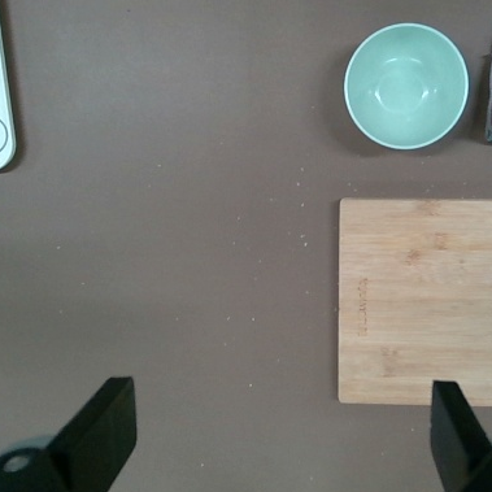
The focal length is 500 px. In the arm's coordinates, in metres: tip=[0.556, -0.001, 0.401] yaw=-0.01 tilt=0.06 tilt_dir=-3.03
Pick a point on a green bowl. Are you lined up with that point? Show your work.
Green bowl: pixel (405, 81)
Where the gripper would land: (329, 218)
Offset right in the image ≈ 0.082 m
Offset up in the image ≈ 0.147 m
Image right, in the arm's axes = (cos(yaw), sin(yaw)) = (cos(-0.01), sin(-0.01)) = (1.000, -0.010)
Image up, in the arm's axes = (-sin(yaw), cos(yaw)) = (0.010, 1.000)
Move = offset right × image right + offset up × image up = 0.082 × (1.000, -0.010) + 0.147 × (0.010, 1.000) = (0.083, 0.146) m
Goal = tip + move = (0.556, -0.001) + (0.083, 0.146) = (0.639, 0.145) m
Length of the move = √(0.083² + 0.146²) = 0.168 m
Lined up (within 0.02 m)? 0.168 ≥ 0.02, so no
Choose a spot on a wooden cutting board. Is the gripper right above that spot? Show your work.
Wooden cutting board: pixel (443, 282)
Where the gripper would land: (329, 218)
Offset right in the image ≈ 0.125 m
Offset up in the image ≈ -0.071 m
Image right, in the arm's axes = (cos(yaw), sin(yaw)) = (cos(-0.01), sin(-0.01)) = (1.000, -0.010)
Image up, in the arm's axes = (-sin(yaw), cos(yaw)) = (0.010, 1.000)
Move = offset right × image right + offset up × image up = 0.125 × (1.000, -0.010) + (-0.071) × (0.010, 1.000) = (0.124, -0.072) m
Goal = tip + move = (0.556, -0.001) + (0.124, -0.072) = (0.680, -0.073) m
Length of the move = √(0.124² + (-0.072)²) = 0.143 m
Lined up (within 0.02 m)? 0.143 ≥ 0.02, so no
